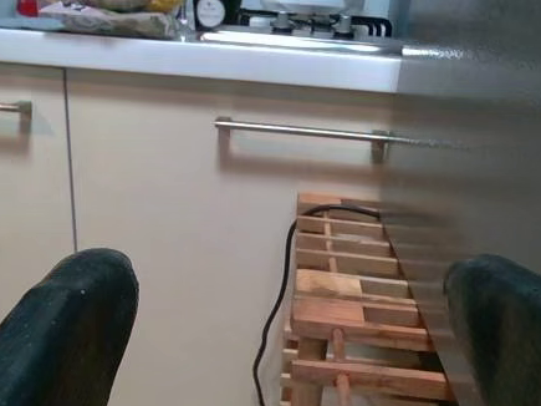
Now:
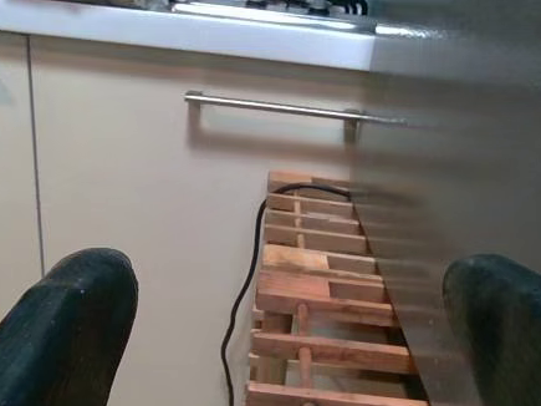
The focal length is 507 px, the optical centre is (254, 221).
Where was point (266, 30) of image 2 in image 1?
[293, 56]
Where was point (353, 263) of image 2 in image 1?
[386, 287]
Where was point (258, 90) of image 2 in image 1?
[286, 114]
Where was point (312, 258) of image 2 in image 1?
[346, 282]
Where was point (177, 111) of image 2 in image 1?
[207, 137]
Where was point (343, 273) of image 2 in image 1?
[377, 297]
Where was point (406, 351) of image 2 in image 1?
[443, 378]
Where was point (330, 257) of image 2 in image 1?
[363, 281]
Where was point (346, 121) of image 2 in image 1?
[374, 142]
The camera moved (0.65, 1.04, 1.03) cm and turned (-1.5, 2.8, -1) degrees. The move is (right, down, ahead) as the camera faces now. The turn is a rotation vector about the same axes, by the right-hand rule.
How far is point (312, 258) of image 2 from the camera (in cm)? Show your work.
In image 1: (346, 282)
Lens distortion: small
With the camera's turn undone = (346, 282) rotated by (1.5, -2.8, 1) degrees = (319, 270)
Parallax in y = 270 - 258 = 12 px
Pixels from centre = 270 - 221 = 49 px
Depth = (focal length · move down - pixels from centre · move ahead) / parallax = (507 · 1.04 - 49 · 1.03) / 12 = (527.28 - 50.47) / 12 = 476.81 / 12 = 39.7 cm
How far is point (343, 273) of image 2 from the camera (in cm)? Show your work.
In image 1: (377, 297)
Lens distortion: small
With the camera's turn undone = (377, 297) rotated by (1.5, -2.8, 1) degrees = (349, 285)
Parallax in y = 285 - 273 = 12 px
Pixels from centre = 285 - 221 = 64 px
Depth = (focal length · move down - pixels from centre · move ahead) / parallax = (507 · 1.04 - 64 · 1.03) / 12 = (527.28 - 65.92) / 12 = 461.36 / 12 = 38.4 cm
